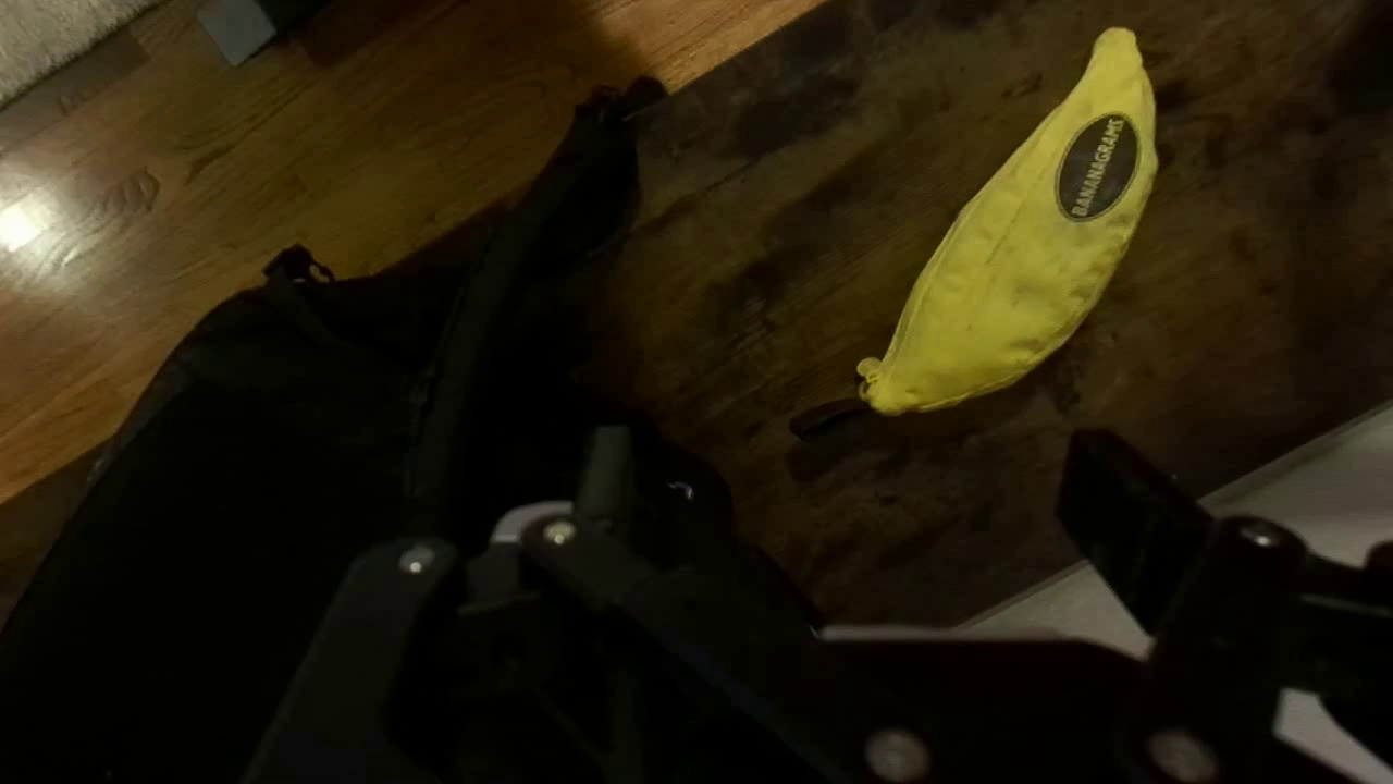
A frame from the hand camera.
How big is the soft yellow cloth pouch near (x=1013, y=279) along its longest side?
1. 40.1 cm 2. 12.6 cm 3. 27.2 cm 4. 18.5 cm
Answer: 4
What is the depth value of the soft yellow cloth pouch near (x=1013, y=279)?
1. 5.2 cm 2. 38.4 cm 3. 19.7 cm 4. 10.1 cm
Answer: 2
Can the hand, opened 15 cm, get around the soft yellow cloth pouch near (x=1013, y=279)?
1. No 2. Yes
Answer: 2
